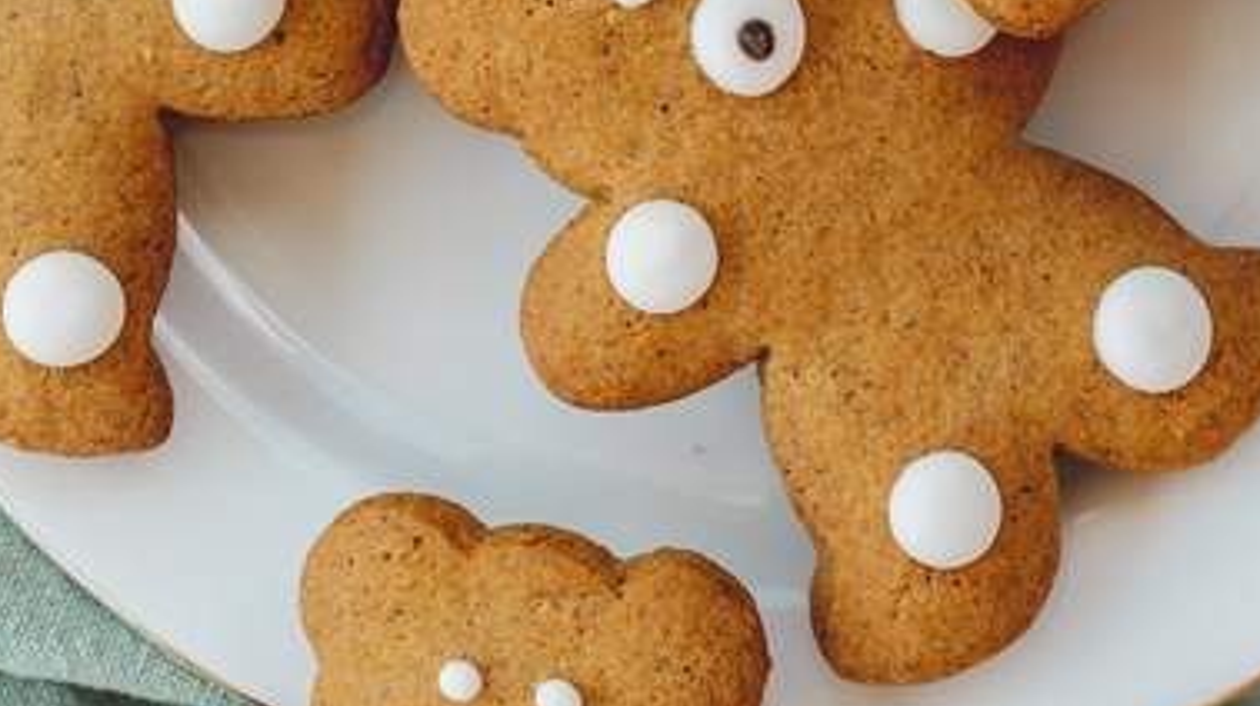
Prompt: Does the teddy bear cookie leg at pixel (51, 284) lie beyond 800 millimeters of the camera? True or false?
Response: False.

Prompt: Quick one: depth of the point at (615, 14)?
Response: 46.8 centimeters.

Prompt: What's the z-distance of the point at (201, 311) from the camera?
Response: 50.4 centimeters.

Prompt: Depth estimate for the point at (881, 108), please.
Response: 47.0 centimeters.

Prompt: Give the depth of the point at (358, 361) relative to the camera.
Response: 50.4 centimeters.

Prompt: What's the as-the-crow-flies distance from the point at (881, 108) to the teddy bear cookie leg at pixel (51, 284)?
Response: 8.3 centimeters.

